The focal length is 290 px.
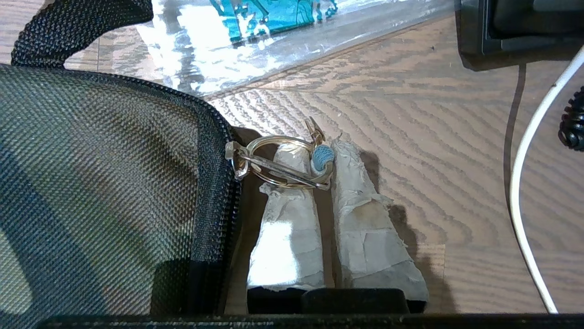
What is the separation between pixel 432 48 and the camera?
26.3 cm

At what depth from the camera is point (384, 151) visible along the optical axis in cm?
27.4

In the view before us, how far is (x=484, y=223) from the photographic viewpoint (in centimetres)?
26.9

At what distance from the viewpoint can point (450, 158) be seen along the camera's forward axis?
272mm

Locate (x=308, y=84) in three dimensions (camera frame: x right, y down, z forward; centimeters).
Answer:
(1.3, -7.3, 26.3)

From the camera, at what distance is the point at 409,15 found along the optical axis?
0.259 metres

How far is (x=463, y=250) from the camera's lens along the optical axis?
273mm

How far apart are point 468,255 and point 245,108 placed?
0.246 m

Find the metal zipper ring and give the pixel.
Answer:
(278, 160)

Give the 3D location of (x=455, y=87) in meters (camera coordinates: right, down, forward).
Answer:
(0.148, -0.072, 0.267)

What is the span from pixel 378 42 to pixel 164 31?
183 millimetres

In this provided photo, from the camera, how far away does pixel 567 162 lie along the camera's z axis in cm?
24.8

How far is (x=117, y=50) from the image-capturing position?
240 mm

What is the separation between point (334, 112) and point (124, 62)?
7.22 inches

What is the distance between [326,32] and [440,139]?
14.3cm
